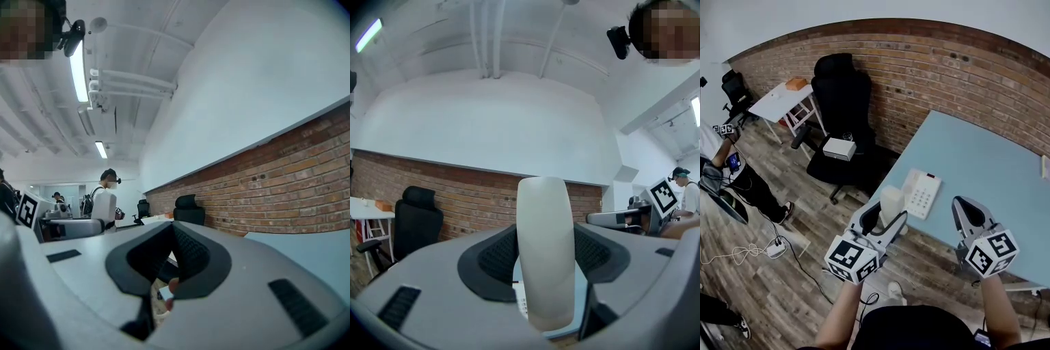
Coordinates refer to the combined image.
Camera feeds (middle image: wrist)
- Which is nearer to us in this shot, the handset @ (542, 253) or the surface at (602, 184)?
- The handset @ (542, 253)
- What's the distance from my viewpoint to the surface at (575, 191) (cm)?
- Roughly 105.3 cm
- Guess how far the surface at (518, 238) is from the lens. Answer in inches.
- Roughly 3.3 in
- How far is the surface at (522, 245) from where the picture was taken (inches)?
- Roughly 3.2 in
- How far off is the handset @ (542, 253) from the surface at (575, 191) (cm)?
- Roughly 112.5 cm
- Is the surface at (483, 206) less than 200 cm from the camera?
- Yes
